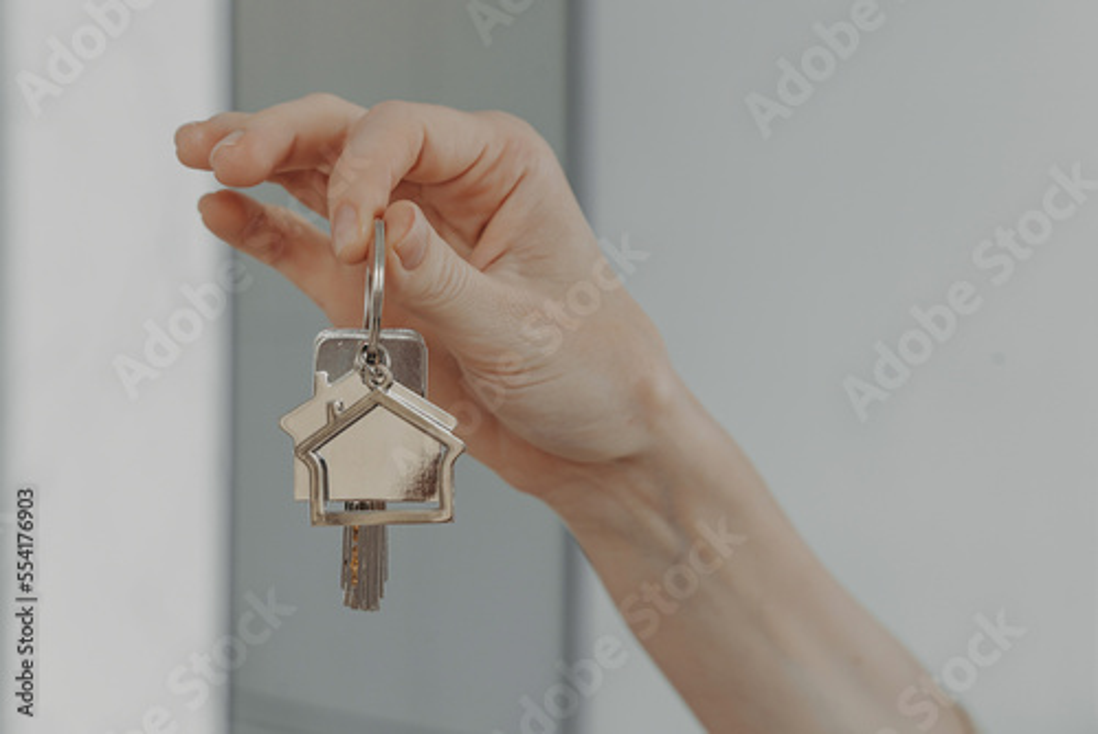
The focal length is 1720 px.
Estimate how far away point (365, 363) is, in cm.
36.7
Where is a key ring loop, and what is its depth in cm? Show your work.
Pixel: (374, 293)
Edge pixels: (372, 359), (378, 220)
Apparent span = sqrt((378 - 372)^2 + (359 - 220)^2) = 139 px
Actual span ≈ 2.9 cm
Depth = focal length * actual span / apparent span = 1720 * 2.9 / 139 = 35.9 cm
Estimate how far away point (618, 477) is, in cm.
48.3
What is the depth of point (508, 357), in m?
0.42
